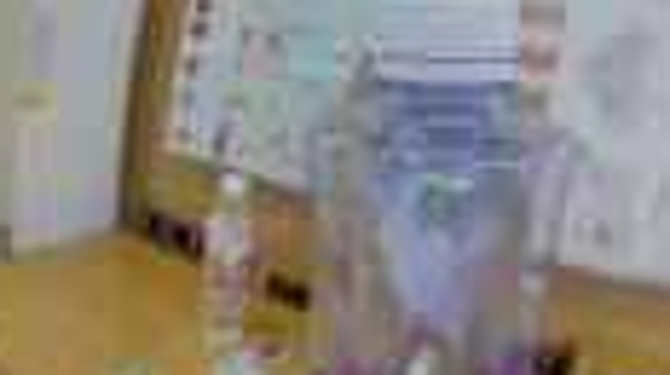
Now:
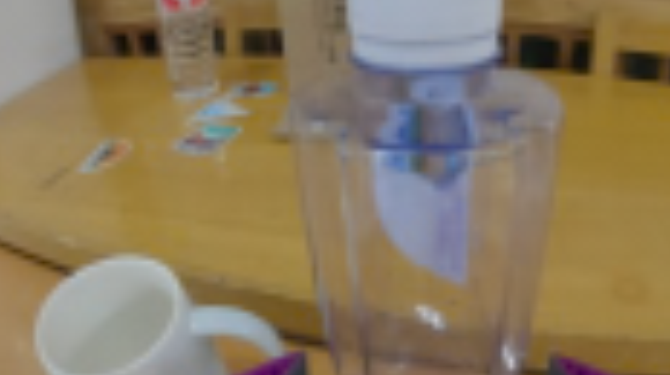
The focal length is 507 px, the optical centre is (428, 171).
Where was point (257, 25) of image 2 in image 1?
[285, 275]
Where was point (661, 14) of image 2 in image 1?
[639, 345]
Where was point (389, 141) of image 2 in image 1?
moved
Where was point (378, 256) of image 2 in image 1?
moved
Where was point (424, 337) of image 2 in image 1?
moved
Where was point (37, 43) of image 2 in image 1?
[78, 200]
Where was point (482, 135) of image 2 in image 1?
moved
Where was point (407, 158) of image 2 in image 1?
moved
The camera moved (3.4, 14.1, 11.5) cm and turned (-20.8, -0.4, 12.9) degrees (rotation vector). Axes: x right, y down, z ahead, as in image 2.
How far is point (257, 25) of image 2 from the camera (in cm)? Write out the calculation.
Same point in image 1: (285, 275)
Lens distortion: too large to triangulate
Depth ≈ 71.6 cm
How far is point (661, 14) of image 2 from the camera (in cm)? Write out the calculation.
Same point in image 1: (639, 345)
Lens distortion: too large to triangulate
Depth ≈ 61.2 cm
